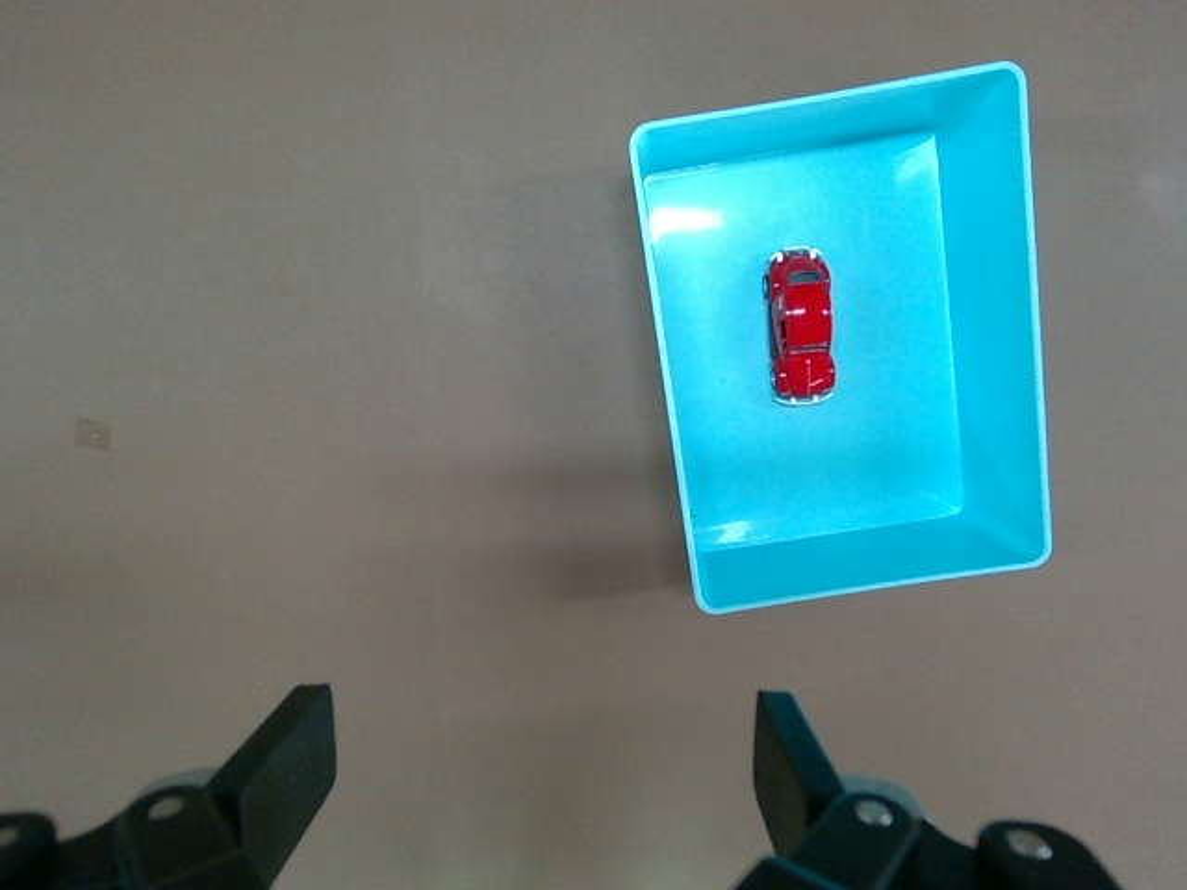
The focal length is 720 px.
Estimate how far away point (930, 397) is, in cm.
55.7
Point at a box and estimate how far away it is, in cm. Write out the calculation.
Position in the image: (993, 314)
Edge pixels: (823, 95), (896, 585)
Size in pixels = √((896 − 823)² + (585 − 95)²) = 495 px
Actual size ≈ 32.3 cm
Depth = focal length × actual size / size in pixels = 720 × 32.3 / 495 = 47.0 cm
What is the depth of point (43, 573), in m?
0.59
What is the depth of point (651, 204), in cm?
53.8
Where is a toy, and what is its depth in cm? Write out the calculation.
Position in the image: (800, 327)
Edge pixels: (796, 249), (806, 397)
Size in pixels = √((806 − 796)² + (397 − 249)²) = 148 px
Actual size ≈ 10.8 cm
Depth = focal length × actual size / size in pixels = 720 × 10.8 / 148 = 52.5 cm
